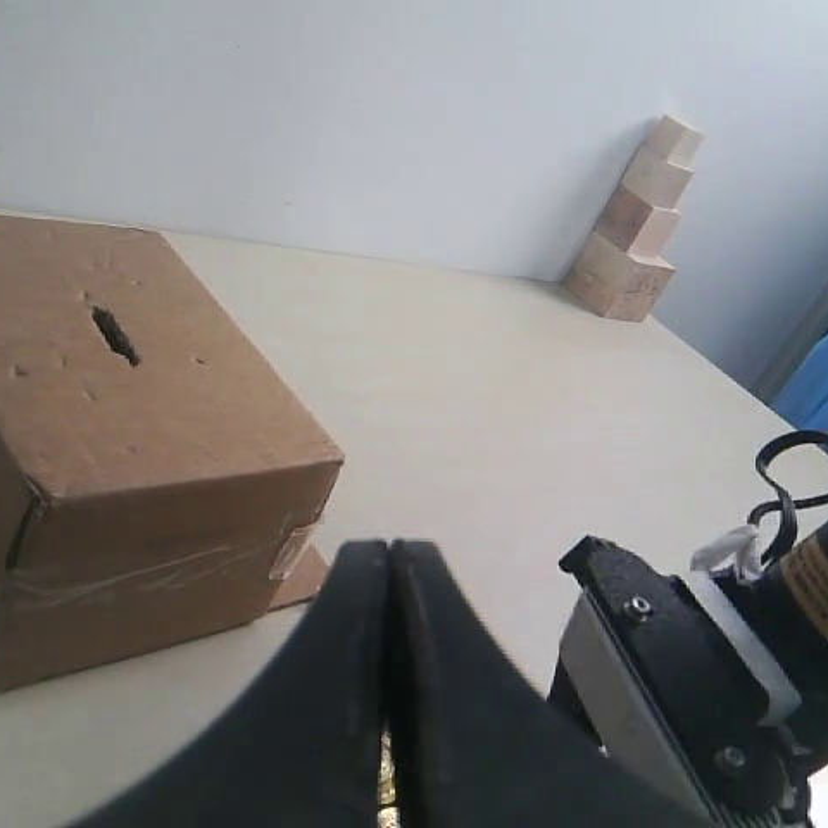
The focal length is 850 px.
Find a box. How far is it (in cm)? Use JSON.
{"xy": [81, 432], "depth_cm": 30.5}
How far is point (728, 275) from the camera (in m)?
1.280
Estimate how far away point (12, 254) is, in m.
0.387
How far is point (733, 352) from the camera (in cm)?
146.1
